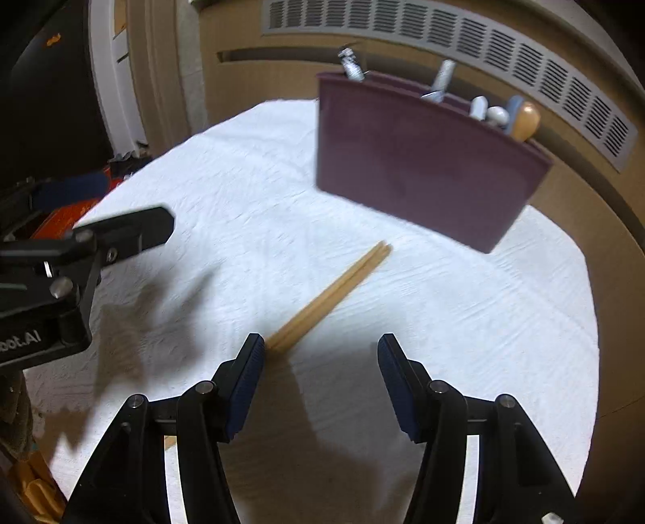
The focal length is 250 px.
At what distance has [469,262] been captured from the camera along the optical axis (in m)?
0.167

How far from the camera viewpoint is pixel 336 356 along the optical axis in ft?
0.389

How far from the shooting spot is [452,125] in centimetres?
12.3

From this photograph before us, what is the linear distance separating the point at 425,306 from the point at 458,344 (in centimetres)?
3.1

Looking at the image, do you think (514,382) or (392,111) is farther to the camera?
(392,111)

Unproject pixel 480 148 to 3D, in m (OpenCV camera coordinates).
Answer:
(0.106, -0.083, 0.124)

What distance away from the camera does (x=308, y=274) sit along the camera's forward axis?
0.147m

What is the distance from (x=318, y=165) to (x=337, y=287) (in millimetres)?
111

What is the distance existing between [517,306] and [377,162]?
153 millimetres

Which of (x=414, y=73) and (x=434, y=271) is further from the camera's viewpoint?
(x=414, y=73)

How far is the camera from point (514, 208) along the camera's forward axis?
140 mm

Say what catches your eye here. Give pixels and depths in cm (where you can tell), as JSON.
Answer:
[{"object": "wooden handle", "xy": [526, 119]}, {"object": "dark purple utensil holder", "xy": [415, 161], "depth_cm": 15.5}]

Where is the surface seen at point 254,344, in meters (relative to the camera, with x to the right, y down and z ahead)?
(-0.029, 0.031, 0.103)

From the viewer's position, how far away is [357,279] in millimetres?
148

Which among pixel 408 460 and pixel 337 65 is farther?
pixel 337 65

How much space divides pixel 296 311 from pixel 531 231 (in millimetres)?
278

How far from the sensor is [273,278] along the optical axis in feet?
0.469

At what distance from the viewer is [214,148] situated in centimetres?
24.3
